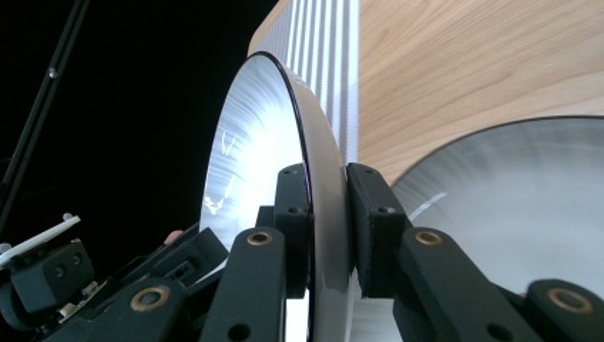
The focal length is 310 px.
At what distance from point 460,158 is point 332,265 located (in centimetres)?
10.1

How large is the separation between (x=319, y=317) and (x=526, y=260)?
4.36 inches

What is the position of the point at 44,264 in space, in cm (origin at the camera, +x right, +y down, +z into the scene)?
(-16.4, 6.0, 19.6)

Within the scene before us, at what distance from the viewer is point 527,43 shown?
0.169 metres

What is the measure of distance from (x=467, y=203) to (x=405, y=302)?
4.13 inches

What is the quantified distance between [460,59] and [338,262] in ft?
0.602

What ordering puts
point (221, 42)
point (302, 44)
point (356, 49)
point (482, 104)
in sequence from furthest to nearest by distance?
point (221, 42), point (302, 44), point (356, 49), point (482, 104)

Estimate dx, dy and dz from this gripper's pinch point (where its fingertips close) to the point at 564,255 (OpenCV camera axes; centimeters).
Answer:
(9.6, 2.7, 1.0)

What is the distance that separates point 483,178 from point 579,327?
10.8 cm

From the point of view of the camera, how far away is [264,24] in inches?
23.22

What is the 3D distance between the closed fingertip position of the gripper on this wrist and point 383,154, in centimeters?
14.1

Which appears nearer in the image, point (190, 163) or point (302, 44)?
point (302, 44)

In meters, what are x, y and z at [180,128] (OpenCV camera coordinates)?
(-0.427, -0.147, 1.088)

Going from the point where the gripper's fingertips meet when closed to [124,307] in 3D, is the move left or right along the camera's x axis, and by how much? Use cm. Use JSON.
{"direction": "left", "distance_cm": 3.9}

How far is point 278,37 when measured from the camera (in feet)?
1.659

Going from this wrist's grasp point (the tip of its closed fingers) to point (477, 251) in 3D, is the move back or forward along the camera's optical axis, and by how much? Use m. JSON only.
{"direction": "forward", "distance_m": 0.040}

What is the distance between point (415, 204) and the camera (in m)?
0.168

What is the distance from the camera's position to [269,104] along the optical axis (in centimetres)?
19.6

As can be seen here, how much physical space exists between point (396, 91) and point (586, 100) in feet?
0.399

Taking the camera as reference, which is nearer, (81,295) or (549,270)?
(549,270)

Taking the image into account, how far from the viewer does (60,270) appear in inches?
8.13

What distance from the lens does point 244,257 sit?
6.3 cm

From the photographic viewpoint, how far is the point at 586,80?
143 mm

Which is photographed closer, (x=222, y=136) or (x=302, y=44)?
(x=222, y=136)

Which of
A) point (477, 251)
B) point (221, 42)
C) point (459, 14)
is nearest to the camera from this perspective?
point (477, 251)

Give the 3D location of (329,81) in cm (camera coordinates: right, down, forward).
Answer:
(3.1, -9.6, 33.5)

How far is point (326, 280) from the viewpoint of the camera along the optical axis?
78 millimetres
